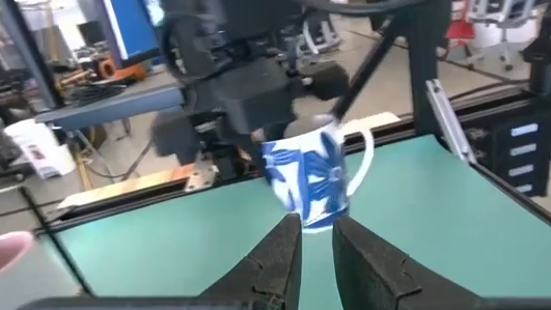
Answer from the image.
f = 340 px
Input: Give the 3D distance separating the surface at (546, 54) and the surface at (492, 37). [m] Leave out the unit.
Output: 3.576
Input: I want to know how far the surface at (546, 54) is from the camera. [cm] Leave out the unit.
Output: 57.2
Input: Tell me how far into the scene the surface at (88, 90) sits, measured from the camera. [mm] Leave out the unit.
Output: 1057
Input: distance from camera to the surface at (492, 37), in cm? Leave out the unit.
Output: 347.4
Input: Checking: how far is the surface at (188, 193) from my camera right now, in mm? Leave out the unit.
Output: 612
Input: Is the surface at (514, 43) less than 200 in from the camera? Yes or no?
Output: Yes
